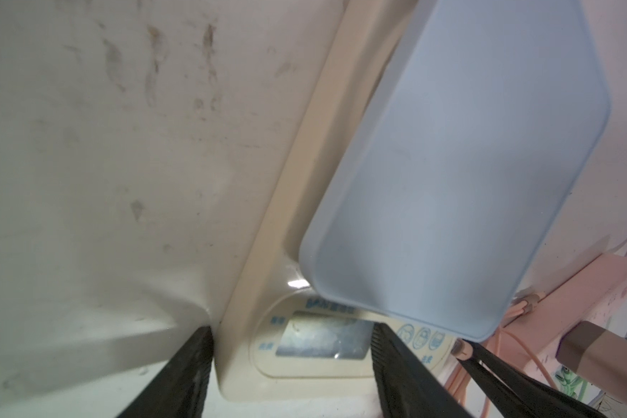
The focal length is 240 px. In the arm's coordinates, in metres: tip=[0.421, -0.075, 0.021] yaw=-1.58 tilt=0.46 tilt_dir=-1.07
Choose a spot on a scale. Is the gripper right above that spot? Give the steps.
Scale: at (268, 363)
Where the gripper would land: (285, 319)
Error right in the picture ≈ -0.012 m
Error up in the picture ≈ -0.006 m
Picture right, in the arm's axes = (cos(yaw), sin(yaw)) = (cos(-1.58), sin(-1.58)) = (-0.009, -1.000)
Picture up, in the arm's axes = (-sin(yaw), cos(yaw)) = (1.000, -0.009)
Move = error right × picture right + error up × picture up = -0.012 × (-0.009, -1.000) + (-0.006) × (1.000, -0.009) = (-0.006, 0.012) m
Target = tip + move = (0.421, -0.075) + (-0.006, 0.012) = (0.415, -0.063) m
Distance to move = √((-0.006)² + 0.012²) = 0.013 m
Lined up (within 0.02 m)? 0.013 < 0.02, so yes
